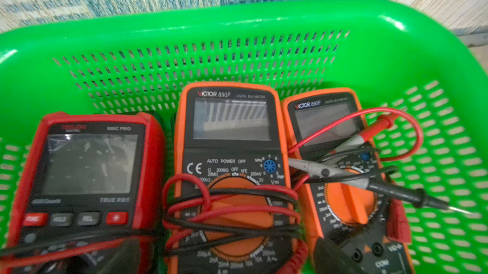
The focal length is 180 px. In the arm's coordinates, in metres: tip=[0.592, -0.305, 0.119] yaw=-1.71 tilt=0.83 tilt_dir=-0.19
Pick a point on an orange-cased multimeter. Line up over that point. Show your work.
Orange-cased multimeter: pixel (229, 140)
Where the gripper would land: (227, 247)
Gap right in the picture ≈ 0.002 m
Gap up in the picture ≈ 0.059 m
Picture right, in the arm's axes = (cos(yaw), sin(yaw)) = (cos(-1.71), sin(-1.71)) = (-0.139, -0.990)
Picture up, in the arm's axes = (-sin(yaw), cos(yaw)) = (0.990, -0.139)
Move = gap right · picture right + gap up · picture up = 0.002 · (-0.139, -0.990) + 0.059 · (0.990, -0.139) = (0.058, -0.010) m
Target = tip + move = (0.592, -0.305) + (0.058, -0.010) = (0.650, -0.315) m
Length of the move = √(0.058² + (-0.010)²) = 0.059 m
Lined up already (within 0.02 m)? 0.059 ≥ 0.02, so no
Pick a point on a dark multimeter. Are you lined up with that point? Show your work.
Dark multimeter: pixel (92, 177)
Where the gripper would land: (227, 247)
Gap right in the picture ≈ -0.080 m
Gap up in the picture ≈ 0.035 m
Picture right, in the arm's axes = (cos(yaw), sin(yaw)) = (cos(-1.71), sin(-1.71)) = (-0.139, -0.990)
Picture up, in the arm's axes = (-sin(yaw), cos(yaw)) = (0.990, -0.139)
Move = gap right · picture right + gap up · picture up = -0.080 · (-0.139, -0.990) + 0.035 · (0.990, -0.139) = (0.046, 0.074) m
Target = tip + move = (0.592, -0.305) + (0.046, 0.074) = (0.638, -0.231) m
Length of the move = √(0.046² + 0.074²) = 0.087 m
Lined up (within 0.02 m)? 0.087 ≥ 0.02, so no
